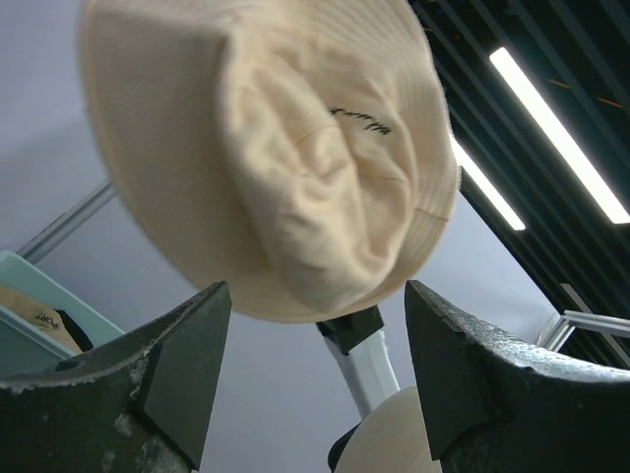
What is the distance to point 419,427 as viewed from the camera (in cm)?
28.7

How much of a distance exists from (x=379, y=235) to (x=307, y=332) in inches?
26.00

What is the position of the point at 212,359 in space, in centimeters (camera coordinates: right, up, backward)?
(-3.5, -3.9, -12.1)

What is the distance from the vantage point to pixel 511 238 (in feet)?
9.438

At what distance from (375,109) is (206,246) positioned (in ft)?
0.494

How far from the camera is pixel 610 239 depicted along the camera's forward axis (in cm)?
216.5

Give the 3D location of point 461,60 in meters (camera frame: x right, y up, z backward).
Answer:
(0.751, 0.938, -2.043)

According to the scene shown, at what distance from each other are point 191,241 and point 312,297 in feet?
0.266

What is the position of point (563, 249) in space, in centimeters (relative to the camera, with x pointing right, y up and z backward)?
(163.4, -9.5, -256.5)

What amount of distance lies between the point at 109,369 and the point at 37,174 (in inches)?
29.57

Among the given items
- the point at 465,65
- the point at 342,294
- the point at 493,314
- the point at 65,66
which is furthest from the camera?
the point at 465,65

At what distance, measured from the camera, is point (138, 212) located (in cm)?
22.4

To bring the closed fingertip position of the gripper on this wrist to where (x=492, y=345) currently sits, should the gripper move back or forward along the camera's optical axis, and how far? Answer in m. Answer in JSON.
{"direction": "back", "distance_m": 0.066}

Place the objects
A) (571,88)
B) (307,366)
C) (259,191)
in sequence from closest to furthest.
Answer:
(259,191)
(307,366)
(571,88)

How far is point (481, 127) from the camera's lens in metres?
2.344

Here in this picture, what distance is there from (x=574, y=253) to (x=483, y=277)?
195.0 centimetres

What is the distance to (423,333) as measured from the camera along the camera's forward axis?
0.391 feet

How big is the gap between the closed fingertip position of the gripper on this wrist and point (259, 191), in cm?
7.3

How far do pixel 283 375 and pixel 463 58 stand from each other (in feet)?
6.310

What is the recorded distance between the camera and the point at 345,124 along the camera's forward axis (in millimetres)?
263

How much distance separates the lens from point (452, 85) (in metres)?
2.246

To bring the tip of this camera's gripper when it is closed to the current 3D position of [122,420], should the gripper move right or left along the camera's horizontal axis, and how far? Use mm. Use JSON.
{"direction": "left", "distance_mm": 33}

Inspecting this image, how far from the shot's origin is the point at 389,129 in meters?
0.278

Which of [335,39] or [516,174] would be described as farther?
[516,174]

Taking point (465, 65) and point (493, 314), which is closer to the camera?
point (493, 314)

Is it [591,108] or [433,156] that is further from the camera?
[591,108]

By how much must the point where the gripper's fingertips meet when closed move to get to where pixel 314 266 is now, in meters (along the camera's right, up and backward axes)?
(-0.001, 0.002, -0.068)
